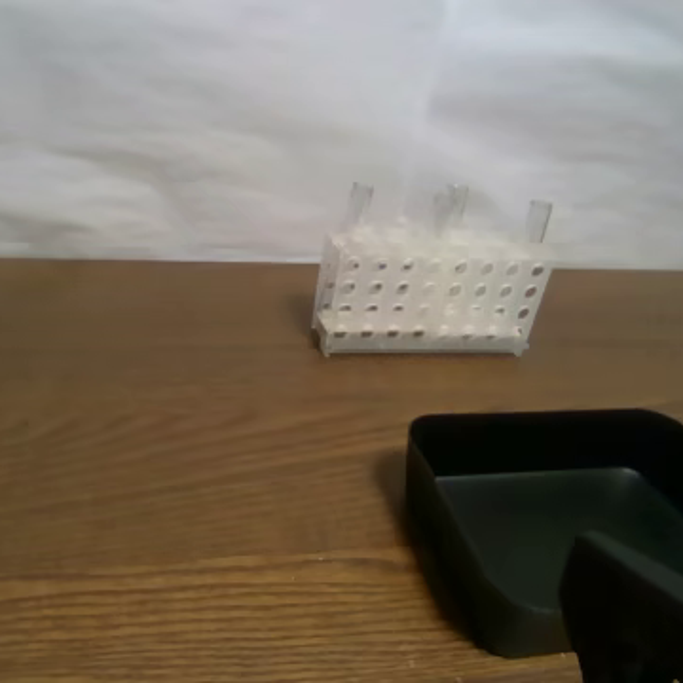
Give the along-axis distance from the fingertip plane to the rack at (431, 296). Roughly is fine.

39 cm

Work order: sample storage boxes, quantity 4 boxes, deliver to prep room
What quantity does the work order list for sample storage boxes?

4 boxes

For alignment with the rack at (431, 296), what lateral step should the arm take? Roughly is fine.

right 13 cm

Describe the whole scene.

A white rack full of round holes stands toward the back of a brown wood-grain table, with a few clear tubes sticking up from it. An empty black tray sits nearer the camera on the right, partly hidden by a dark shape at the corner. Behind the table is a plain, slightly wrinkled white backdrop.

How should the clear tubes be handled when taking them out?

Grip gently and lift straight up.

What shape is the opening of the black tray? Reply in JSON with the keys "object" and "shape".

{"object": "black tray", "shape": "rectangular with rounded corners"}

